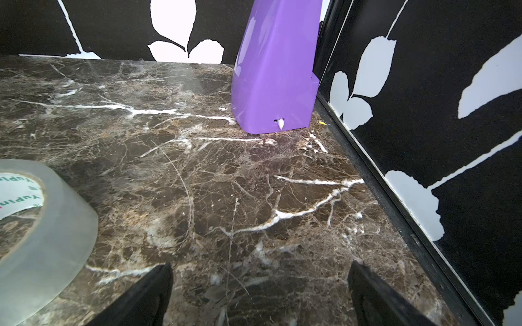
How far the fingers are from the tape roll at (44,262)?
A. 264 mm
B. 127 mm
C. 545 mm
B.
